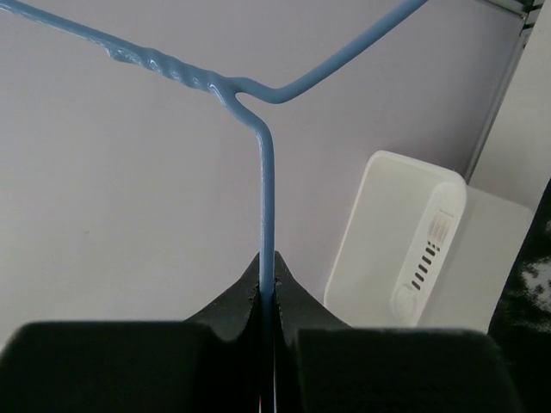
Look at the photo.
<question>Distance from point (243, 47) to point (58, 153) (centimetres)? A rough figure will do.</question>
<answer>approx. 35 centimetres</answer>
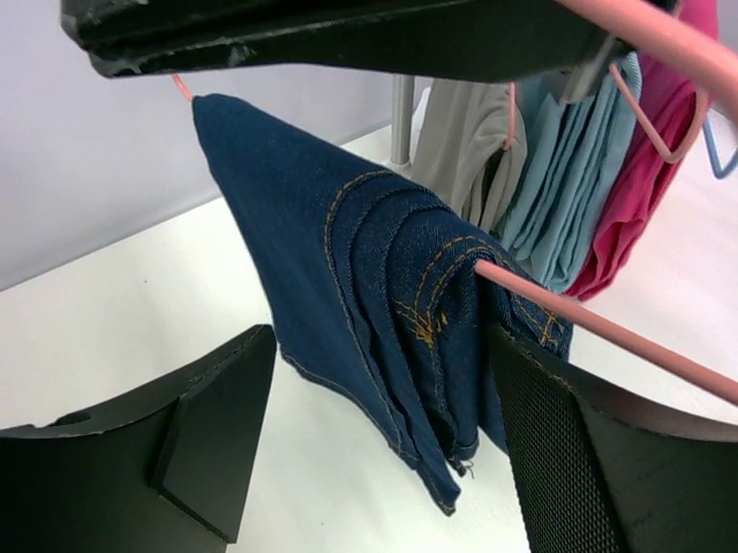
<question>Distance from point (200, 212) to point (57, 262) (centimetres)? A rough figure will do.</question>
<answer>approx. 19 centimetres</answer>
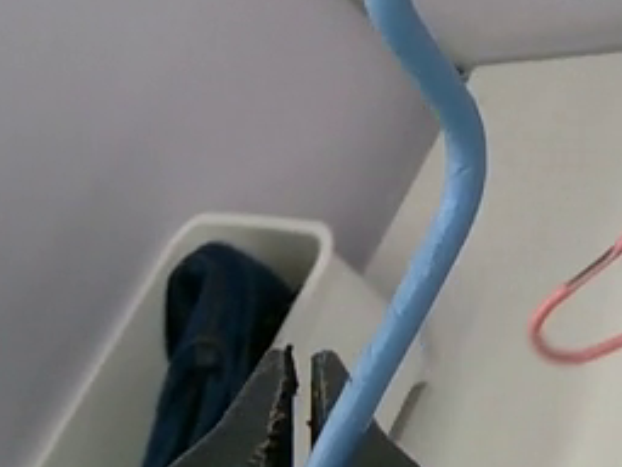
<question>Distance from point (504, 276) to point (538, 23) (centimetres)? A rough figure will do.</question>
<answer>approx. 27 centimetres</answer>
